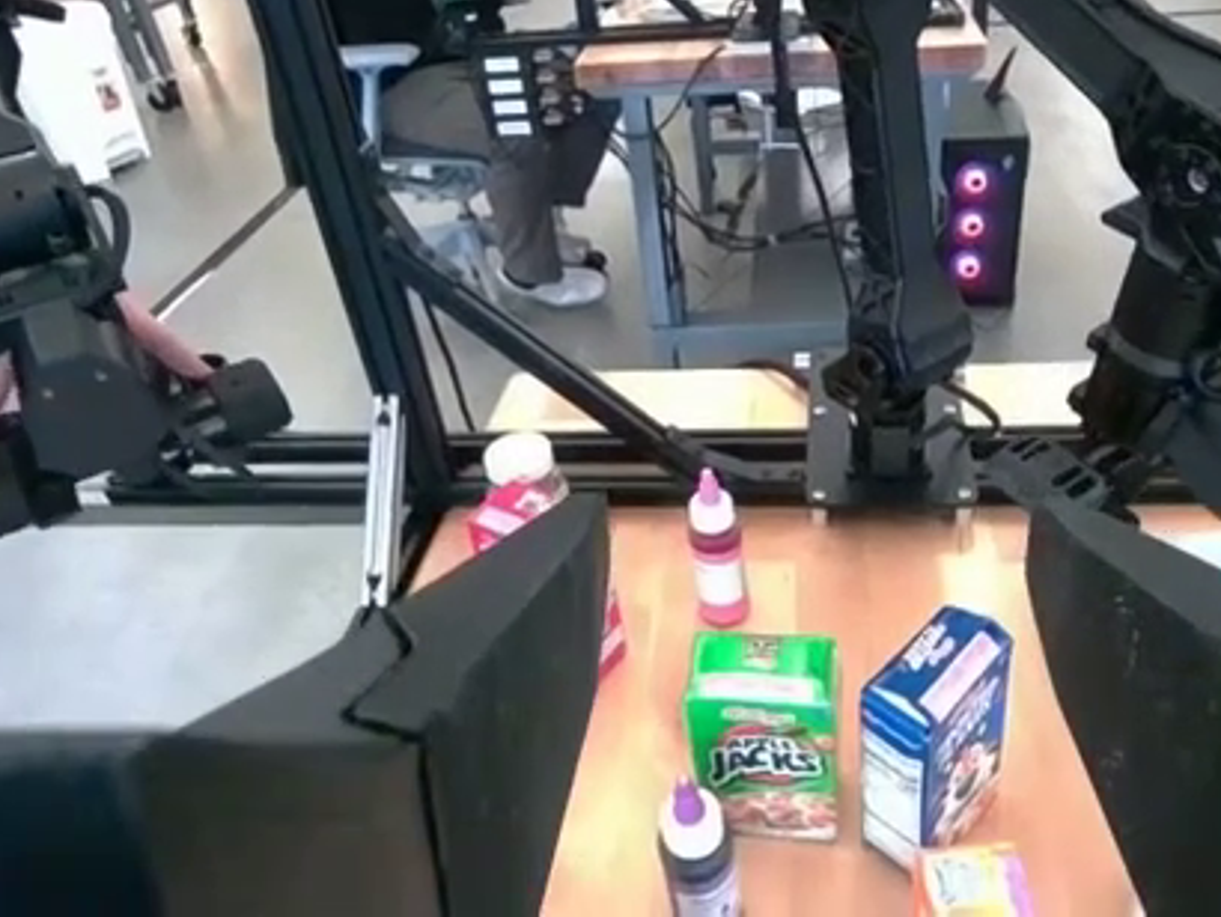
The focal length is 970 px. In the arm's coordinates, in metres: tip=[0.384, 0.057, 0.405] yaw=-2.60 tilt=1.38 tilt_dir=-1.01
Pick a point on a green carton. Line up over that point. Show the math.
Green carton: at (760, 733)
Where the gripper would land: below the picture
Offset right in the picture ≈ -0.029 m
Offset up in the picture ≈ 0.224 m
Picture right, in the arm's axes = (cos(yaw), sin(yaw)) = (cos(-2.60), sin(-2.60)) = (-0.857, -0.516)
Picture up, in the arm's axes = (-sin(yaw), cos(yaw)) = (0.516, -0.857)
Move = offset right × picture right + offset up × picture up = -0.029 × (-0.857, -0.516) + 0.224 × (0.516, -0.857) = (0.140, -0.177) m
Target = tip + move = (0.384, 0.057) + (0.140, -0.177) = (0.524, -0.120) m
Distance to move = √(0.140² + (-0.177)²) = 0.226 m
Lined up before moving (within 0.02 m)? 0.226 ≥ 0.02, so no
